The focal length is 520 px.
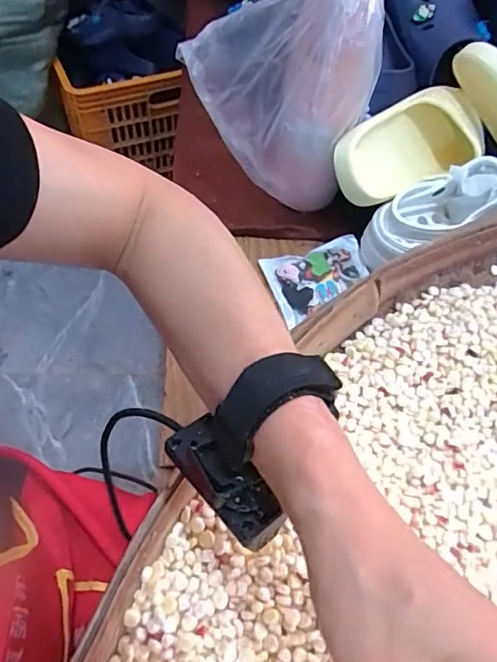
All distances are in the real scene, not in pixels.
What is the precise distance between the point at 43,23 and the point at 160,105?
276 mm

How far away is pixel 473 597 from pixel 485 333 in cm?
32.3

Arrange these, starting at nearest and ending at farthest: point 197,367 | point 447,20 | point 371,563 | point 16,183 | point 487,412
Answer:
point 371,563, point 16,183, point 197,367, point 487,412, point 447,20

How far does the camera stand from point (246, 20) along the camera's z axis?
18.04 inches

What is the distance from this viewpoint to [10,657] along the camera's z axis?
0.34 metres

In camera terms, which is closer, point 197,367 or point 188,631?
point 197,367

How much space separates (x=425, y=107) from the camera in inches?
22.14

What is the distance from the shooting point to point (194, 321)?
10.29 inches

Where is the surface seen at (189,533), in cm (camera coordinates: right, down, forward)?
(-4.1, 13.9, 36.7)

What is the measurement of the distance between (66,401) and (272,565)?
892 millimetres

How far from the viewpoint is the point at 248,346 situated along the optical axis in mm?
238

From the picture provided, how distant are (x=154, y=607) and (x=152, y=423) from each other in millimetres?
798

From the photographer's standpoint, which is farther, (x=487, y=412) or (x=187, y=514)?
(x=487, y=412)

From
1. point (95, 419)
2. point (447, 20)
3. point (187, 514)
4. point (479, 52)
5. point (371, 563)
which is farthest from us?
point (95, 419)

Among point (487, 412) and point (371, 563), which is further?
point (487, 412)

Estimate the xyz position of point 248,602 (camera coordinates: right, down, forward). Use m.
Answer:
(0.000, 0.178, 0.353)

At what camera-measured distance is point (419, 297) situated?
50.0 centimetres

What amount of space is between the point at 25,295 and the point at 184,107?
60.7cm

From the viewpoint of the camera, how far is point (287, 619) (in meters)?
0.35

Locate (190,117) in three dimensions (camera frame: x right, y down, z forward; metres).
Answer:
(-0.132, -0.488, 1.150)

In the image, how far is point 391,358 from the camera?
459 millimetres

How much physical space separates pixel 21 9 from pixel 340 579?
1176 mm

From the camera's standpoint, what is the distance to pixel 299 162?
0.55m
